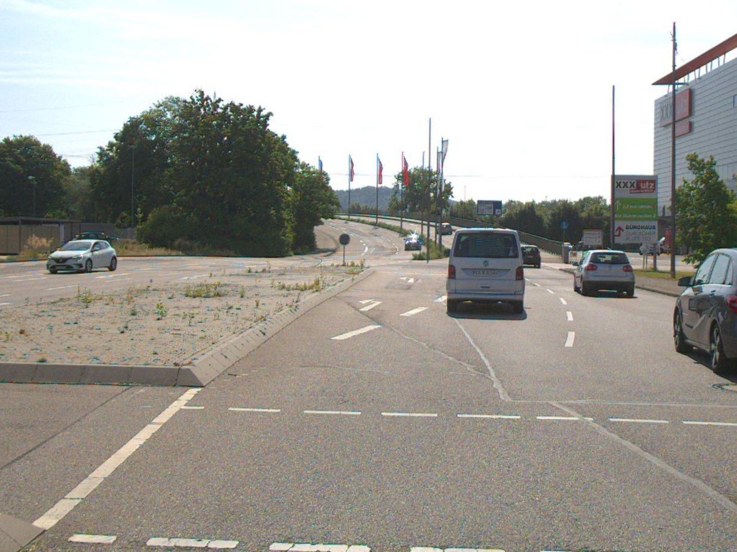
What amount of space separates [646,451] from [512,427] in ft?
4.27

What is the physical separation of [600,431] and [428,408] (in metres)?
1.72

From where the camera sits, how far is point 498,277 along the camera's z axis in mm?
22119

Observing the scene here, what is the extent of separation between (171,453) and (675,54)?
4255 centimetres

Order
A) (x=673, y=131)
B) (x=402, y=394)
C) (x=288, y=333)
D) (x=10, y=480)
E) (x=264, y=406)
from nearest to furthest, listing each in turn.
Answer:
(x=10, y=480), (x=264, y=406), (x=402, y=394), (x=288, y=333), (x=673, y=131)

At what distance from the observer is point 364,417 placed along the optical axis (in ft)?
28.8

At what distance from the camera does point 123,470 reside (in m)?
6.58

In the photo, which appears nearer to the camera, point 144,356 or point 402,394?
point 402,394

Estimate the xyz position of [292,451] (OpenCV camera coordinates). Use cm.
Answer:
(-56, 124, 732)

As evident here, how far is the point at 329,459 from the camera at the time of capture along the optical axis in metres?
7.00

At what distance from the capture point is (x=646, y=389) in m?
10.8

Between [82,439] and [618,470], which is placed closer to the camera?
[618,470]

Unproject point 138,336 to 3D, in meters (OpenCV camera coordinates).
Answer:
(-3.20, 0.79, 13.71)

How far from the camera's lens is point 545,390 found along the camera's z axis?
1042 cm

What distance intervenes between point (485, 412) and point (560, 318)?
12805mm

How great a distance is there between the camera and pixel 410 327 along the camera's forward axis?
18478mm

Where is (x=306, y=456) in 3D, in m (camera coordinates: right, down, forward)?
(-0.44, 1.23, 7.05)

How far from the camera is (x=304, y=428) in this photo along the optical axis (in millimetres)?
8093

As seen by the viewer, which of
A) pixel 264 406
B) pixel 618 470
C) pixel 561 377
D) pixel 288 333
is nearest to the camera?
pixel 618 470

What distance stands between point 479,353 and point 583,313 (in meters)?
9.98

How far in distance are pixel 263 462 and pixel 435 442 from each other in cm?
145

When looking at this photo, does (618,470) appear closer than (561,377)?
Yes

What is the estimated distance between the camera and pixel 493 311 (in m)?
23.1
